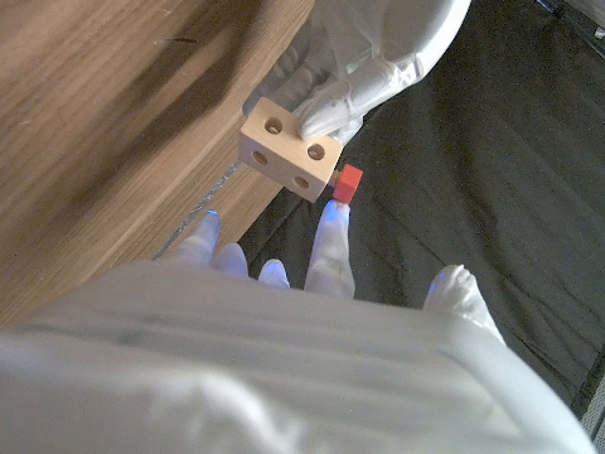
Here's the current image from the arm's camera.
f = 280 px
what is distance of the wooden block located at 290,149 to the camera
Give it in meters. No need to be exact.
0.17 m.
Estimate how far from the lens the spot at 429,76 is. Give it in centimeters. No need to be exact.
75 cm.
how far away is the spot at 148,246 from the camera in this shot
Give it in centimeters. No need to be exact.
34 cm.
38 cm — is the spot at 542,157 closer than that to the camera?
No.
